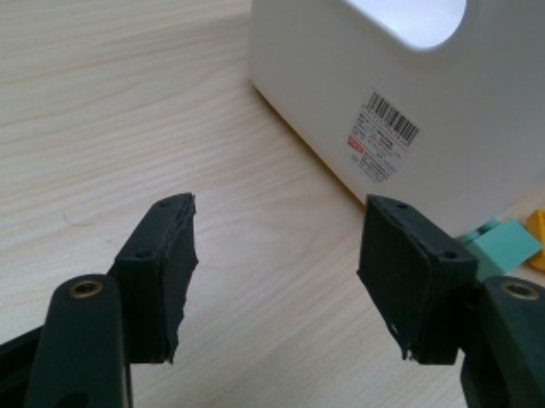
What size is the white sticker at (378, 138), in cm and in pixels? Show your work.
Real span ≈ 2.6 cm
Edges: (355, 123), (405, 156)
Span in pixels = sqrt((405 - 355)^2 + (156 - 123)^2) = 60 px
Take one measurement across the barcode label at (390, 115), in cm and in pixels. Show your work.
Real span ≈ 2.3 cm
Edges: (371, 98), (414, 138)
Span in pixels = sqrt((414 - 371)^2 + (138 - 98)^2) = 59 px
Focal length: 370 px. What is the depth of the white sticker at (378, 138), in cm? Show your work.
Distance from the camera = focal length * real span / span in pixels = 370 * 2.6 / 60 = 16.0 cm
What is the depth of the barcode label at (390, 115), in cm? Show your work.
Distance from the camera = focal length * real span / span in pixels = 370 * 2.3 / 59 = 14.4 cm
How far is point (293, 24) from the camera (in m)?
0.174
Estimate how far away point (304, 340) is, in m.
0.150
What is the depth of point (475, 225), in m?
0.168
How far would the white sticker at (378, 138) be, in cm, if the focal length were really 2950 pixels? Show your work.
Distance from the camera = focal length * real span / span in pixels = 2950 * 2.6 / 60 = 127.8 cm
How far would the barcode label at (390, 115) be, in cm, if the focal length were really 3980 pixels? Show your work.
Distance from the camera = focal length * real span / span in pixels = 3980 * 2.3 / 59 = 155.2 cm
